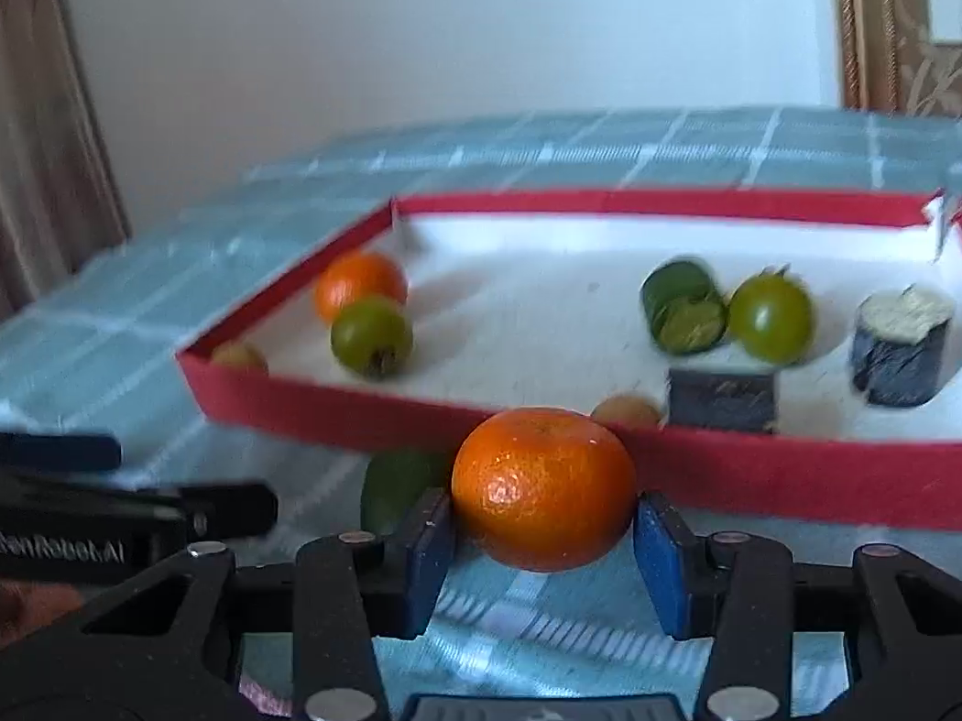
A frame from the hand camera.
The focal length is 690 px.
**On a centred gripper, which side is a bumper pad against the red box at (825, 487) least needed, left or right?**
left

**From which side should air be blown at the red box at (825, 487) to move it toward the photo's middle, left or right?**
right

